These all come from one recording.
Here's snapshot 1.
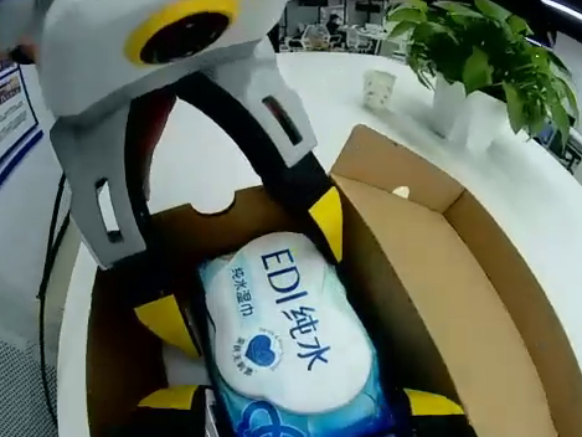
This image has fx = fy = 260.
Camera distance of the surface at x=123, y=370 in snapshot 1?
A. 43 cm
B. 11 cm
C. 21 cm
B
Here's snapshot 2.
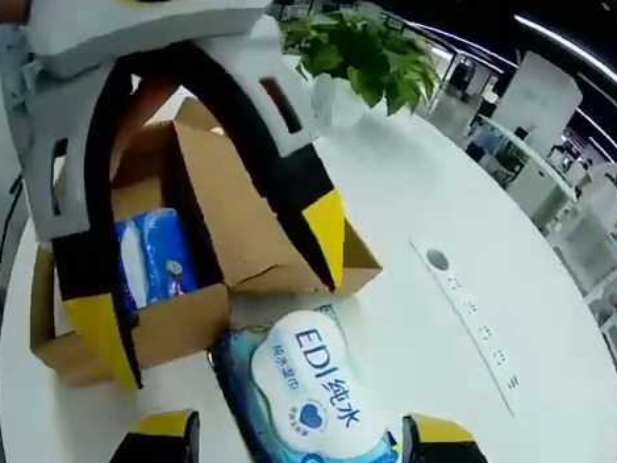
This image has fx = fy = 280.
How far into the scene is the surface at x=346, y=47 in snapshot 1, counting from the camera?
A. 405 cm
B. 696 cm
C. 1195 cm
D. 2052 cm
A
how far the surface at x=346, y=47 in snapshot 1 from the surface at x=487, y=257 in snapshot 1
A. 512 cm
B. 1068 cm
A
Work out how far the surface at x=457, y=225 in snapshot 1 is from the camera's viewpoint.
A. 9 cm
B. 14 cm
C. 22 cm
C
